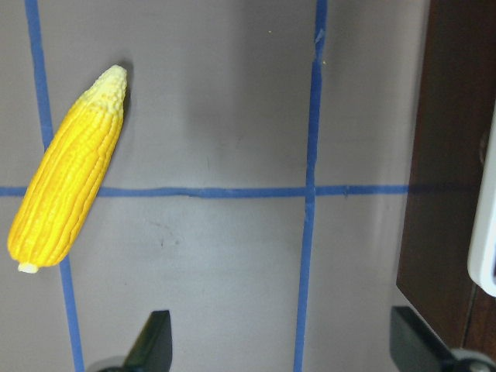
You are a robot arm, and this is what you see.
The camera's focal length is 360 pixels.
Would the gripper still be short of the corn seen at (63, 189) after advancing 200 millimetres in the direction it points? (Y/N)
N
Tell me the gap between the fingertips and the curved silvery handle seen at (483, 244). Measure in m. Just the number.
0.158
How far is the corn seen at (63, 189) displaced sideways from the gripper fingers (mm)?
left by 158
